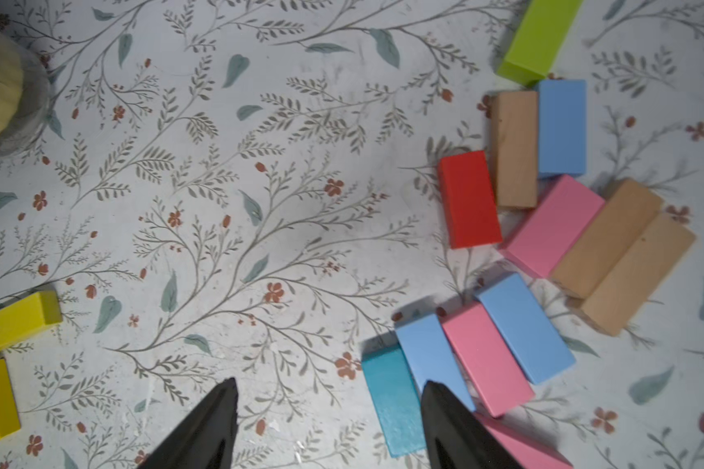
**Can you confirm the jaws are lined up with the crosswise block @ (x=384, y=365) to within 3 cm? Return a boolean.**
false

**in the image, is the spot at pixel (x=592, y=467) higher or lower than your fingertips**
lower

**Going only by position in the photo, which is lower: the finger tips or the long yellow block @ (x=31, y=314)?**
the finger tips

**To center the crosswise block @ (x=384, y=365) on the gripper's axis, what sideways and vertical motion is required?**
right by 3.3 cm and down by 6.7 cm

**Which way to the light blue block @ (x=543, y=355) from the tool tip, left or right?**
right

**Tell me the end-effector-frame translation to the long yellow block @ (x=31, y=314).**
left by 25.5 cm, down by 6.8 cm and forward by 11.6 cm

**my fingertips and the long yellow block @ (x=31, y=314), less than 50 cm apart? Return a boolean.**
true

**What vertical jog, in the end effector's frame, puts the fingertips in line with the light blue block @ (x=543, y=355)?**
down by 4.9 cm

